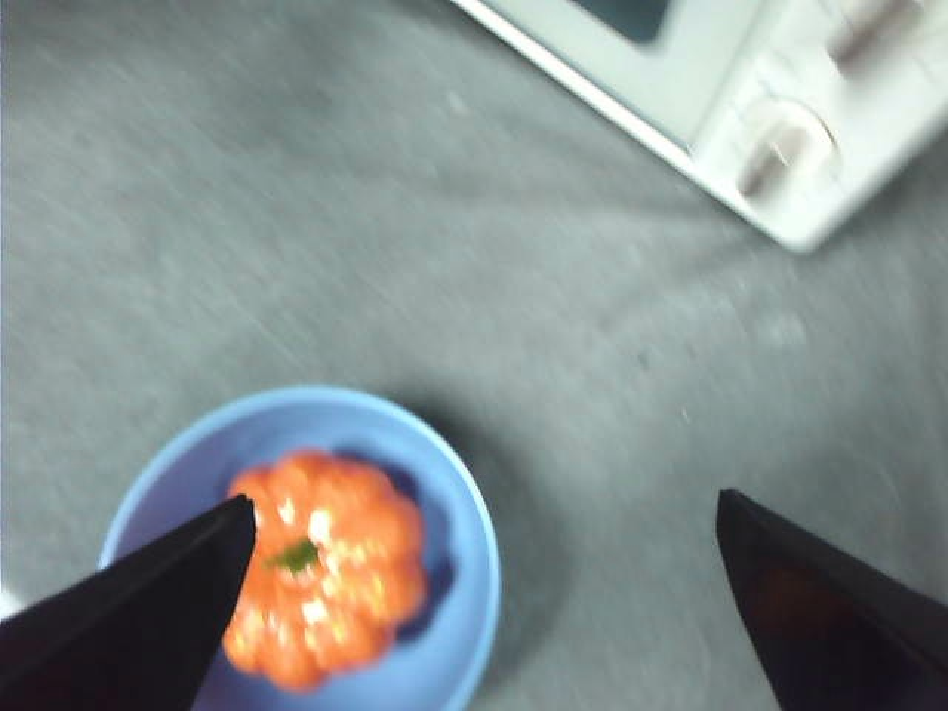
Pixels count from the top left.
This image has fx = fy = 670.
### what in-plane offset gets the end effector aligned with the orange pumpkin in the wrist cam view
5.2 cm left, 7.9 cm down

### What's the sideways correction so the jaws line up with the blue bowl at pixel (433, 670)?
2.0 cm left

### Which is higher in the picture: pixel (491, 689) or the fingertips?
the fingertips

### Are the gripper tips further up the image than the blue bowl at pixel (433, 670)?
yes

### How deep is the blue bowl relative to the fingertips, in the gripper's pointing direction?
roughly 8.4 cm

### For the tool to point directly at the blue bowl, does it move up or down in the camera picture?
down

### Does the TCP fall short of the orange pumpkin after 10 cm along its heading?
no

